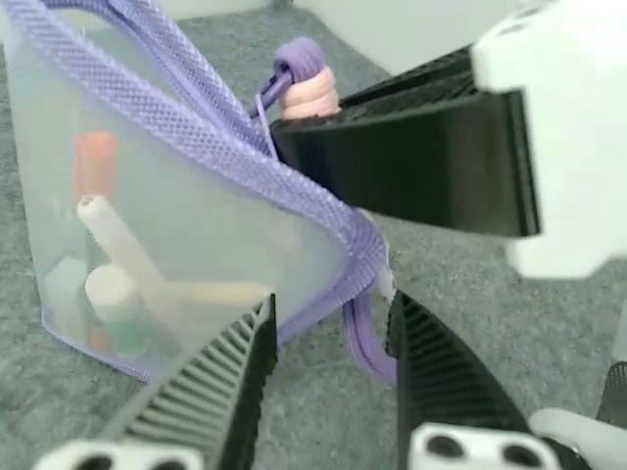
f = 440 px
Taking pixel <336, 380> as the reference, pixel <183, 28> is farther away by 252 millimeters.
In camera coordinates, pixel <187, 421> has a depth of 82 millimeters.
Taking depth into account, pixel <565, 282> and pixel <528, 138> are 436 millimeters apart.
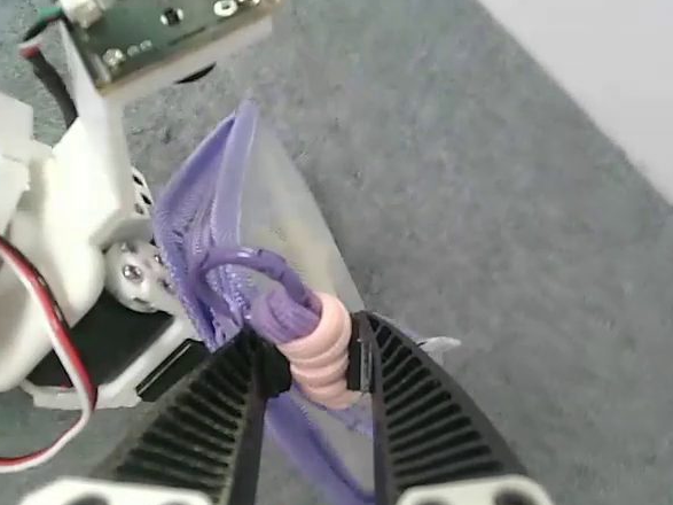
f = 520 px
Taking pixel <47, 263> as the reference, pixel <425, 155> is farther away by 259 millimeters.
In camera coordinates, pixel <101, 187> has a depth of 170 millimeters.
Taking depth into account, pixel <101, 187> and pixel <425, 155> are 306 millimeters apart.
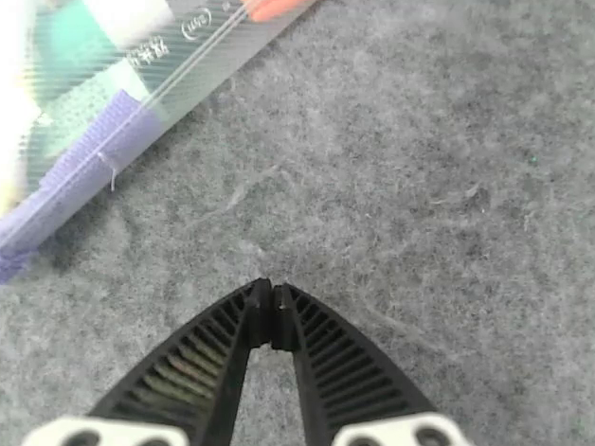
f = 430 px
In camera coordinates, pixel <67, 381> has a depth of 137 millimeters.
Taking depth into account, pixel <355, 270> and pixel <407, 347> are 30 millimeters apart.
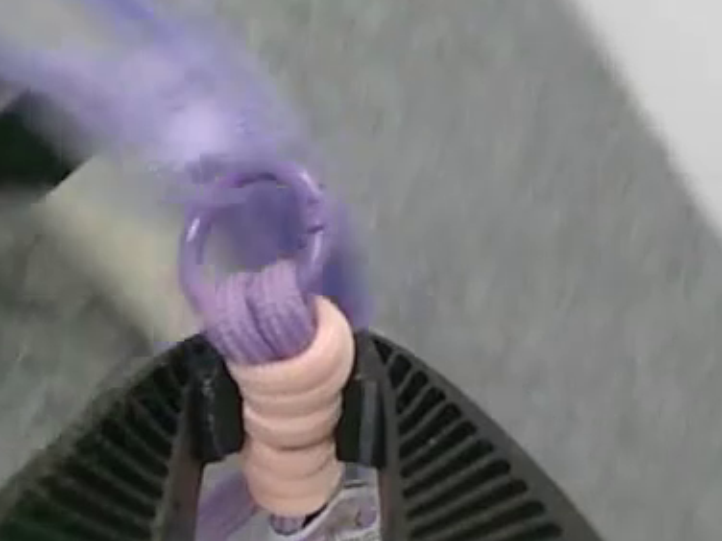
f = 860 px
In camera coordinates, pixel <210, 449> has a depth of 118 millimeters.
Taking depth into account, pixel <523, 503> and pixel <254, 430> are 44 millimeters apart.
